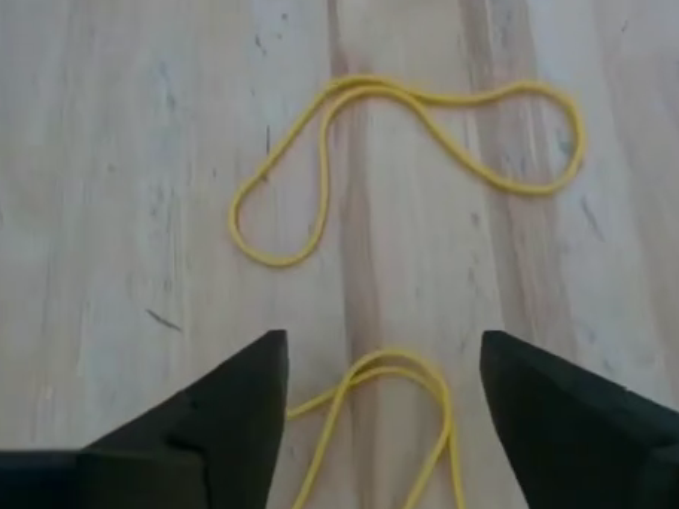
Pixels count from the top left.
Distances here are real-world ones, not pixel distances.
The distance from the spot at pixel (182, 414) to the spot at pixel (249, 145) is 111 mm.
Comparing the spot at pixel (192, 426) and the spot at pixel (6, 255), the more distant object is the spot at pixel (6, 255).
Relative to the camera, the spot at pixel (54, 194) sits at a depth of 157 mm.
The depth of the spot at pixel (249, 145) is 160 mm.
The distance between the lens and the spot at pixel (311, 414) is 138 mm.
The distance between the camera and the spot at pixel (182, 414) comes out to 66 mm.
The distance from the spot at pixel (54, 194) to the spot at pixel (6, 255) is 24 mm.
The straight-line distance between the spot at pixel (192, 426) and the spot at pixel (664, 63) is 189 mm.
